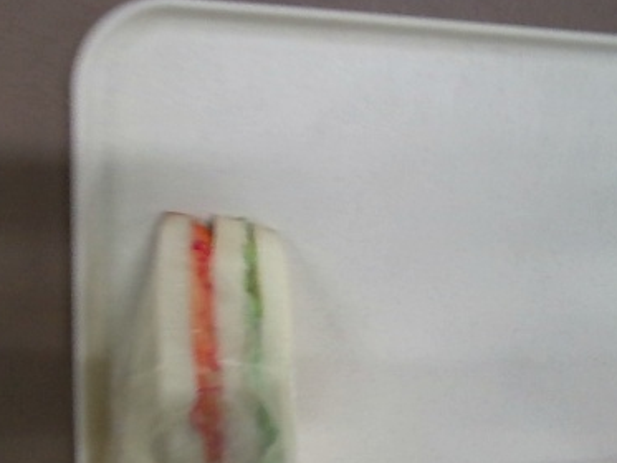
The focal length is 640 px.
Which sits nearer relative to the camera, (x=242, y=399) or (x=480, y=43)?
(x=242, y=399)

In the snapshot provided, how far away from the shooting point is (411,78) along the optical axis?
0.264 meters

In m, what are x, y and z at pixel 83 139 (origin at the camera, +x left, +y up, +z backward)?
(0.086, 0.035, -0.244)

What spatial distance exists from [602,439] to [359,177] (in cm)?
17.4

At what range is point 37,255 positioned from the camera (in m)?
0.247

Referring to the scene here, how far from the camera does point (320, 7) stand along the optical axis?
25.3 centimetres

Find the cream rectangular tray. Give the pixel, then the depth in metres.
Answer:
(485, 275), 0.282 metres

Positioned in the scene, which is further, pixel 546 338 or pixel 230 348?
pixel 546 338

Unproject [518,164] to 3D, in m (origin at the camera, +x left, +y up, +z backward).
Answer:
(-0.088, 0.028, -0.277)

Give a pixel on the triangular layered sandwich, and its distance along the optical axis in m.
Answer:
(217, 439), 0.210 m

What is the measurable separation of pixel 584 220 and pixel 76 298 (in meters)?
0.218

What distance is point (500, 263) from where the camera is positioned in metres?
0.282

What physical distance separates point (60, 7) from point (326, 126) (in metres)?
0.110

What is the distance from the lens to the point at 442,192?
27.3 centimetres

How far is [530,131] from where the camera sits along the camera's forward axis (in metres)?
0.276

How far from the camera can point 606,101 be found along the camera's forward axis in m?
0.281

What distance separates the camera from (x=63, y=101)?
24.1 cm

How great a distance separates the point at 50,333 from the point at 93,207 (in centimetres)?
5.5
